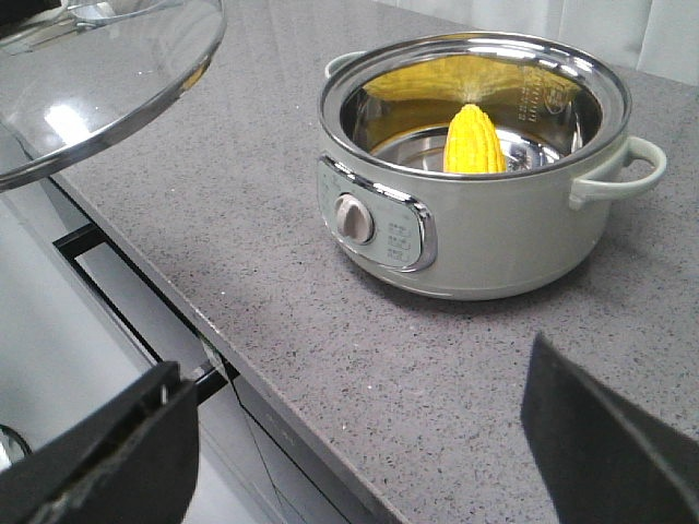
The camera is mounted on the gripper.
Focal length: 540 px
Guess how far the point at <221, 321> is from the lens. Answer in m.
0.450
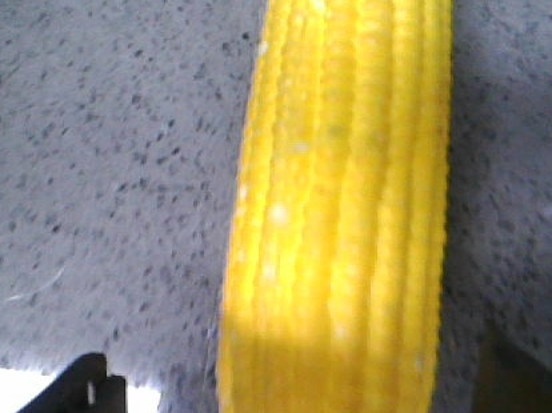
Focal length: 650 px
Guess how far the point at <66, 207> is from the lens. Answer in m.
0.193
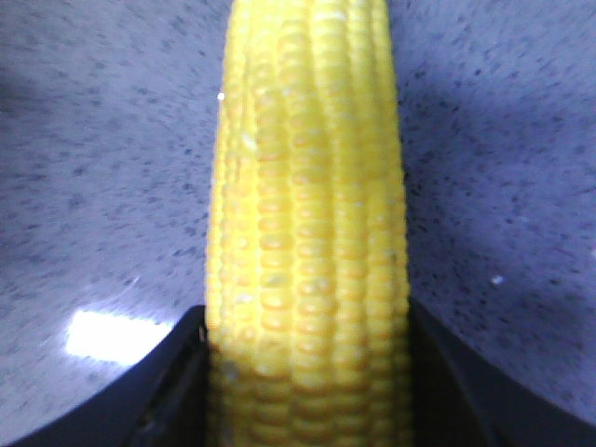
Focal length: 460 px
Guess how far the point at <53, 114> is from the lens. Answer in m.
0.186
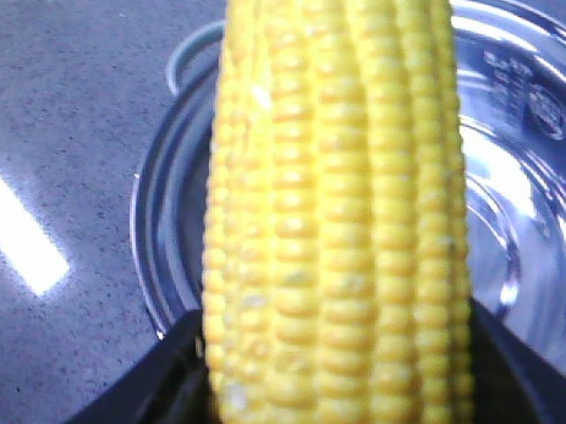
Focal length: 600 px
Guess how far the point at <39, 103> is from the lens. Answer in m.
0.538
